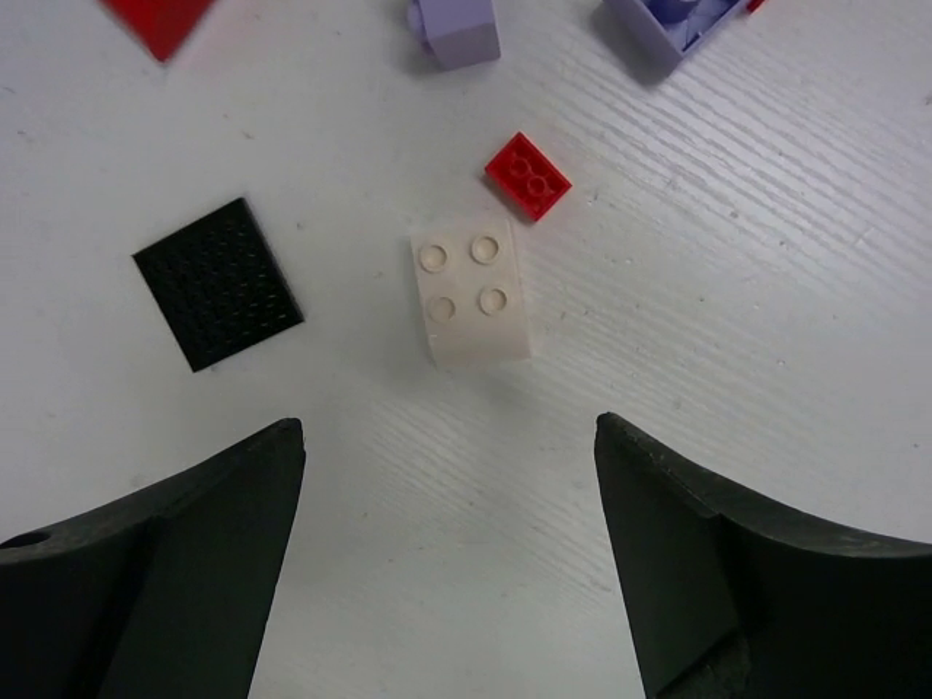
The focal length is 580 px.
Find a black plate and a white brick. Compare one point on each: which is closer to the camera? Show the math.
Black plate: at (219, 284), depth ≈ 20.3 cm
White brick: at (469, 291), depth ≈ 17.9 cm
Depths: 17.9 < 20.3
Closer to the camera: white brick
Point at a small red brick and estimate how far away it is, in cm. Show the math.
Position in the image: (527, 175)
Edges: (500, 150), (554, 205)
Apparent size = √((554 - 500)² + (205 - 150)²) = 77 px
Real size ≈ 2.5 cm
Depth = focal length · real size / apparent size = 580 · 2.5 / 77 = 18.8 cm
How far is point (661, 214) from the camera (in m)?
0.19
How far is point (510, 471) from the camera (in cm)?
20.9
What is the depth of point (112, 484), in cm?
22.9
